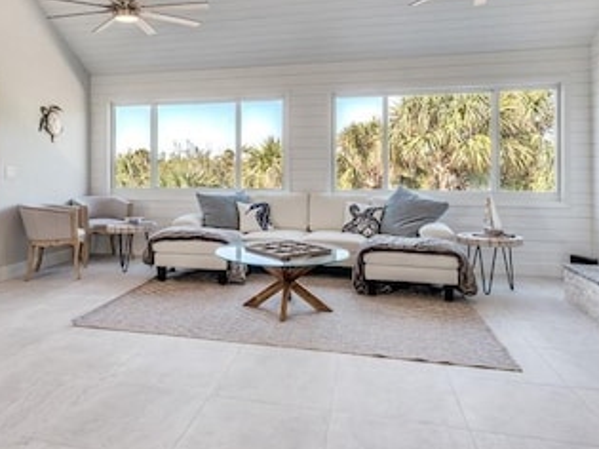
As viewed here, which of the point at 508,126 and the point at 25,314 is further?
the point at 508,126

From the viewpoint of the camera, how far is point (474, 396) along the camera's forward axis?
294 cm

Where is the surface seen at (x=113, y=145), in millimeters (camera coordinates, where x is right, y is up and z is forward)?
(-2647, 1117, 6772)

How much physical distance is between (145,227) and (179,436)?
13.2 ft

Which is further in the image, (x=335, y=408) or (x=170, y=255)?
(x=170, y=255)

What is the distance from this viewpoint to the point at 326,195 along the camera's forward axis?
6537 millimetres

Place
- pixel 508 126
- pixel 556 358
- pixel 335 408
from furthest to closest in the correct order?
pixel 508 126, pixel 556 358, pixel 335 408

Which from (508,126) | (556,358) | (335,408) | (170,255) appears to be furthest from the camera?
(508,126)

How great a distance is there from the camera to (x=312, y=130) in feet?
21.2

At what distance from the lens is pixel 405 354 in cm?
349

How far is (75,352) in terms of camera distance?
3175 millimetres

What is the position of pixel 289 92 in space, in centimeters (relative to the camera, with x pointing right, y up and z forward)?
(-16, 171, 642)

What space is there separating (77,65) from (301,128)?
10.2ft

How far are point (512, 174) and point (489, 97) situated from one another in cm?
92

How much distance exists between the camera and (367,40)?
5.93 m

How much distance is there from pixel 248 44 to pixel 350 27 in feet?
4.08

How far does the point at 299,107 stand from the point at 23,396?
15.7 feet

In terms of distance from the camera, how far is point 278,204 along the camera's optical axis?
635 centimetres

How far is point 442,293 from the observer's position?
5250 millimetres

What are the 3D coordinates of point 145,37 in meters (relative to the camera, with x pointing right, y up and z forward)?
(-1.92, 2.32, 5.87)

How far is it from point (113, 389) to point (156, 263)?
271 cm

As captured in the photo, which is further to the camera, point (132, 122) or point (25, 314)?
point (132, 122)

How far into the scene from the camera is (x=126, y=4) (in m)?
3.99
